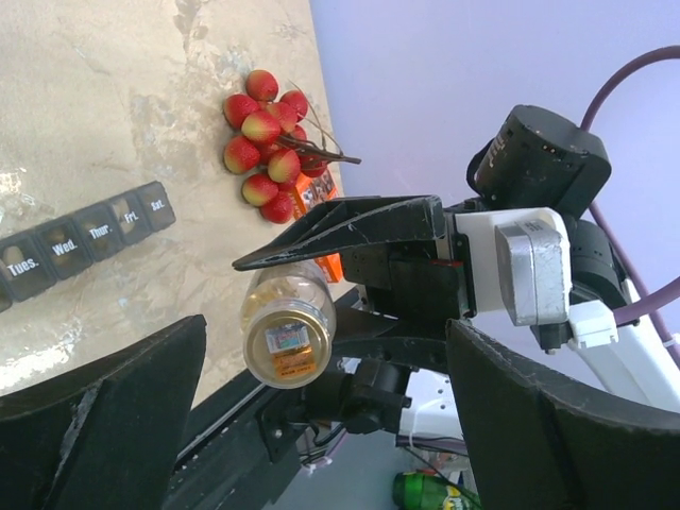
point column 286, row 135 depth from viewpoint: 47 centimetres
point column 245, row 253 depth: 48 centimetres
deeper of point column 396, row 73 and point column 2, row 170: point column 396, row 73
